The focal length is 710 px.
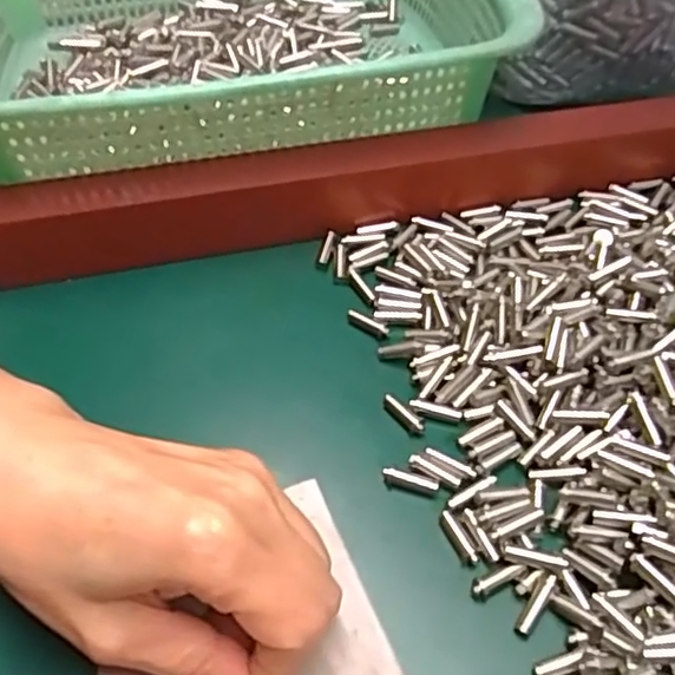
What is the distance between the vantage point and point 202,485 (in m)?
0.203

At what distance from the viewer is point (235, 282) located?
1.142 feet

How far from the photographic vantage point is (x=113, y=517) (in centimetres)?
19.5

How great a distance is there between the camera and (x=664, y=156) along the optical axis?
36.9 centimetres

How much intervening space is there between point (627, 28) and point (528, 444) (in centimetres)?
23.5

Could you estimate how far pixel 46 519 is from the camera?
0.198 metres

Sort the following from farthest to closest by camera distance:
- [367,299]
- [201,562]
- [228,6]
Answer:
[228,6] > [367,299] > [201,562]

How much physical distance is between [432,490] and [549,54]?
262 mm

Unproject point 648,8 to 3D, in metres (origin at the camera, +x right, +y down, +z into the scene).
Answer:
(0.158, -0.167, 0.350)

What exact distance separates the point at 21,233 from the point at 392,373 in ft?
0.555

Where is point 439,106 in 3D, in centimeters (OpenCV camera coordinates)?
(5.0, -11.3, 34.7)

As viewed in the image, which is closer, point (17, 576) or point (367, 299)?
point (17, 576)

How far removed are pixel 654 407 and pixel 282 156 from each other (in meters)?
0.197

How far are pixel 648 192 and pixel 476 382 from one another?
166 millimetres

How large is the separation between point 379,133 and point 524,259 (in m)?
0.093

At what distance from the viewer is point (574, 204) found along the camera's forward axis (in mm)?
362

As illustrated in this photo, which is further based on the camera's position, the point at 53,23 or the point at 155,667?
the point at 53,23

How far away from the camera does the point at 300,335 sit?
32.8 centimetres

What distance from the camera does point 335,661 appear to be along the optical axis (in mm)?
230

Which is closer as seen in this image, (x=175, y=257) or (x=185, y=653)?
(x=185, y=653)

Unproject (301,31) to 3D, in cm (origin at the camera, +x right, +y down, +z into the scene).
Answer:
(-2.1, -18.9, 44.4)

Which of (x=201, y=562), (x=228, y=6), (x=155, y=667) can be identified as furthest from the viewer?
(x=228, y=6)

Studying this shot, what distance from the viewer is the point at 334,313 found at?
32.7cm
